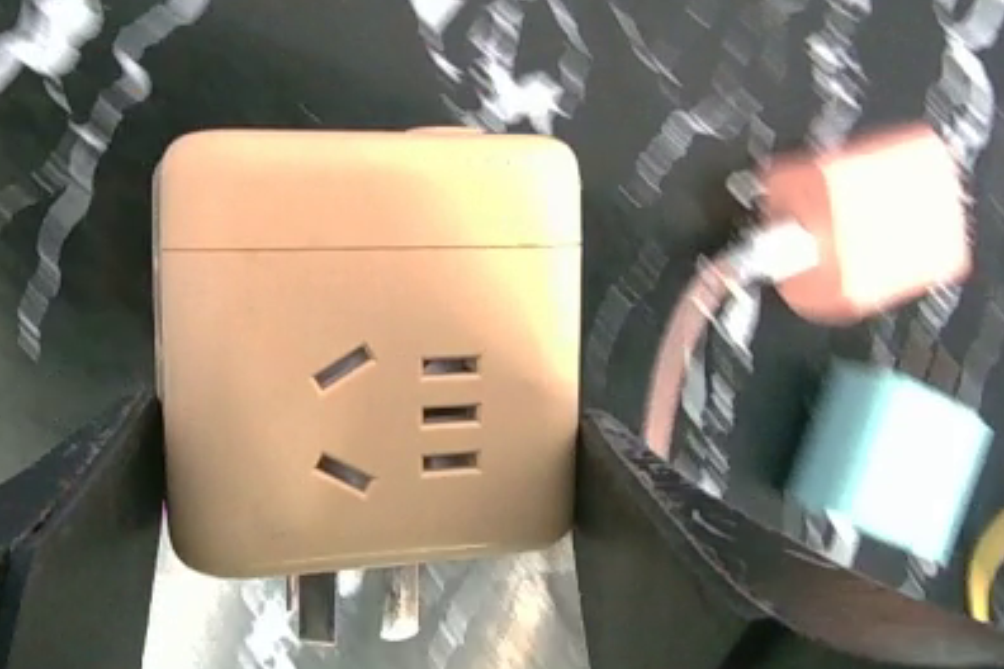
Determine whether the tan adapter plug is narrower than 2cm.
Answer: No
